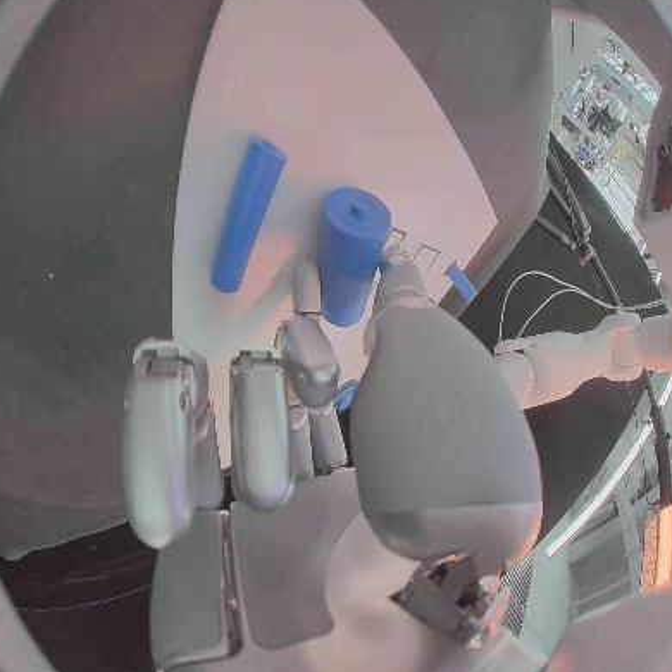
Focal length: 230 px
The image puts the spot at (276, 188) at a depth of 9cm.
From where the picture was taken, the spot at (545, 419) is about 67cm away.
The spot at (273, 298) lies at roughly 14cm from the camera.
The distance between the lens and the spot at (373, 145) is 10cm.
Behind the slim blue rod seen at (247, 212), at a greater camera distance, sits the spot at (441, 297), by 28cm.
